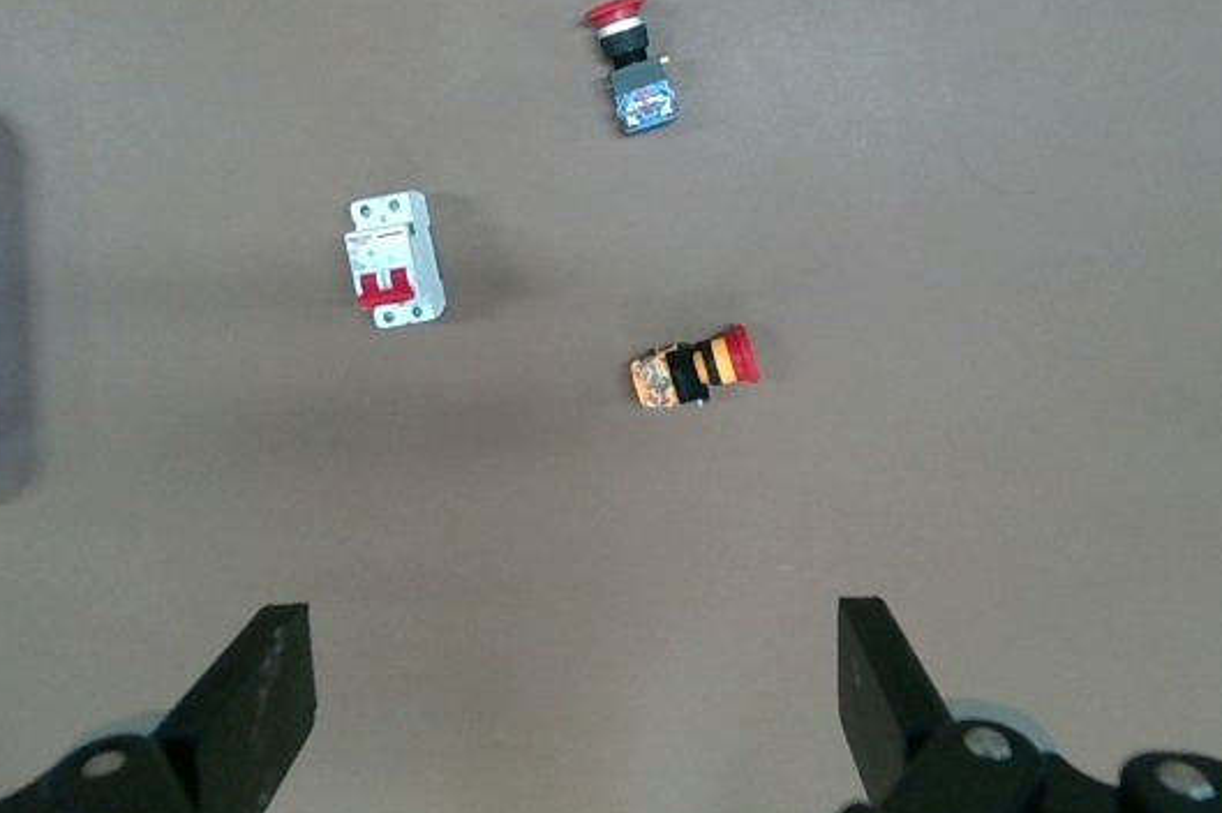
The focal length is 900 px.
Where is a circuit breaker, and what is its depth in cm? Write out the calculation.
Pixel: (391, 257)
Opposite edges: (381, 198), (405, 325)
Apparent span = √((405 − 381)² + (325 − 198)²) = 129 px
True span ≈ 7.6 cm
Distance = focal length × true span / apparent span = 900 × 7.6 / 129 = 53.0 cm
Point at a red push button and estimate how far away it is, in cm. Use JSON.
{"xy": [634, 70], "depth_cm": 52.7}
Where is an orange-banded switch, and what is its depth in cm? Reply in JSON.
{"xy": [689, 370], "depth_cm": 55.6}
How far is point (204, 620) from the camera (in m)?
0.607
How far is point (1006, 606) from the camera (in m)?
0.609
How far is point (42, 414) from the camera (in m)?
0.584
